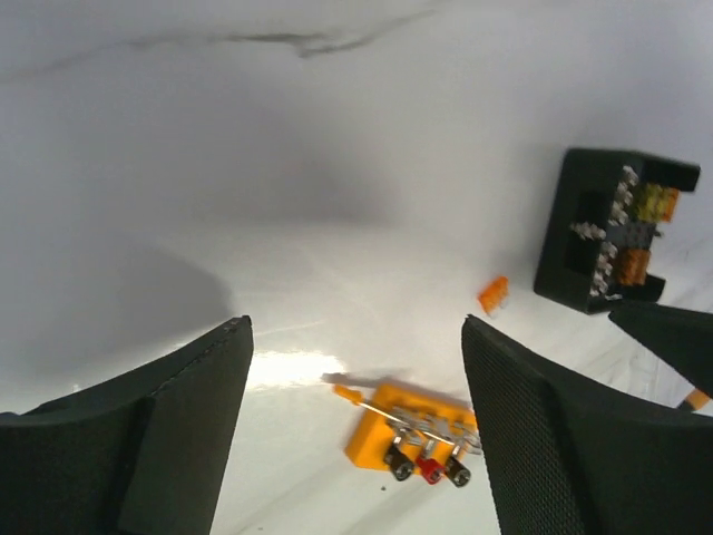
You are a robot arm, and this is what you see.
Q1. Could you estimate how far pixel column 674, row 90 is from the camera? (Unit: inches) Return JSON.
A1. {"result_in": 10.8}

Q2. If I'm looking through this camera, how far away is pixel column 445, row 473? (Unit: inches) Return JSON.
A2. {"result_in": 9.4}

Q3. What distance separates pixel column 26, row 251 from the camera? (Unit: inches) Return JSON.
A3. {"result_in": 4.7}

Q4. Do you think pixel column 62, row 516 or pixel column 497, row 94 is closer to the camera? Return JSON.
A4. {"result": "pixel column 62, row 516"}

